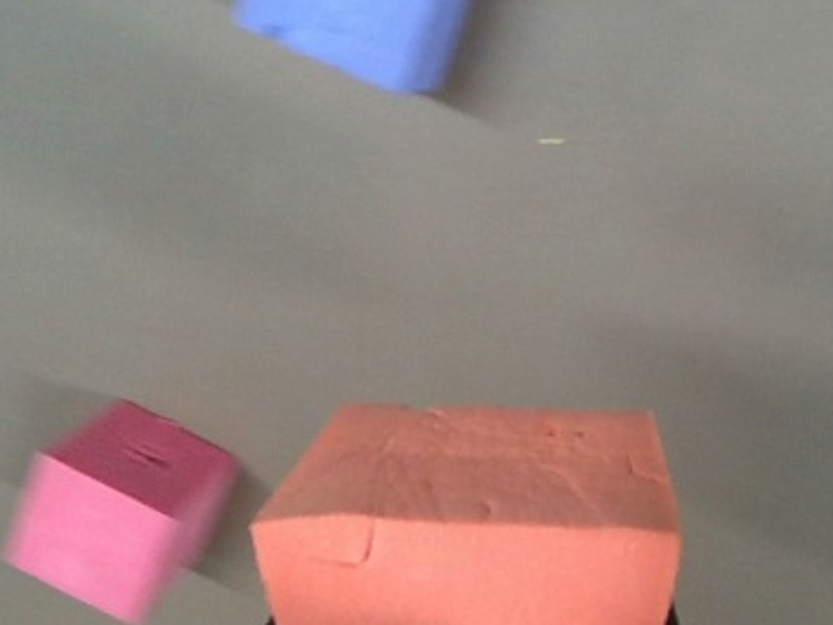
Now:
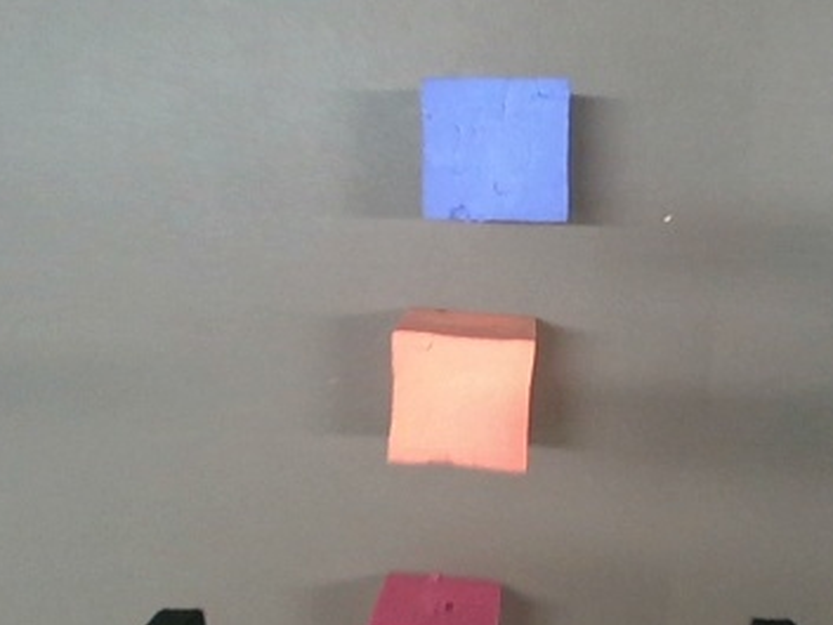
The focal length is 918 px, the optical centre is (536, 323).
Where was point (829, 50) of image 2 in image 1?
[811, 19]
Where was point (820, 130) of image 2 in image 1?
[761, 110]
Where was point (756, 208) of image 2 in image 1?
[653, 170]
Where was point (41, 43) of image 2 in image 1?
out of view
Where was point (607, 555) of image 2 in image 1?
hidden
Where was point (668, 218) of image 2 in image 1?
[551, 141]
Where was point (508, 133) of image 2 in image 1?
out of view
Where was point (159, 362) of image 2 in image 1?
out of view
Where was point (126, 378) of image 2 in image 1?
out of view
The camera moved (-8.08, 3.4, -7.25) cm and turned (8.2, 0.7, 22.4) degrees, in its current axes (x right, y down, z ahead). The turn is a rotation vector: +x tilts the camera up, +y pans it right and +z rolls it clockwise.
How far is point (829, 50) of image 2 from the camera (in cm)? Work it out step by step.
In image 1: (811, 19)
Lens distortion: small
Corrected for the turn = (811, 19) rotated by (-8.2, -0.7, -22.4) degrees = (682, 82)
Parallax in x = 682 - 829 = -147 px
Pixels from centre = 682 - 536 = 146 px
Depth = (focal length * move right - pixels from centre * move ahead) / parallax = (918 * (-8.08) - 146 * (-7.25)) / (-147) = (-7417.44 - (-1058.5)) / (-147) = -6358.94 / (-147) = 43.3 cm
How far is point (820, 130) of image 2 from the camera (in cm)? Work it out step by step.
In image 1: (761, 110)
Lens distortion: small
Corrected for the turn = (761, 110) rotated by (-8.2, -0.7, -22.4) degrees = (673, 177)
Parallax in x = 673 - 820 = -147 px
Pixels from centre = 673 - 536 = 137 px
Depth = (focal length * move right - pixels from centre * move ahead) / parallax = (918 * (-8.08) - 137 * (-7.25)) / (-147) = (-7417.44 - (-993.25)) / (-147) = -6424.19 / (-147) = 43.7 cm
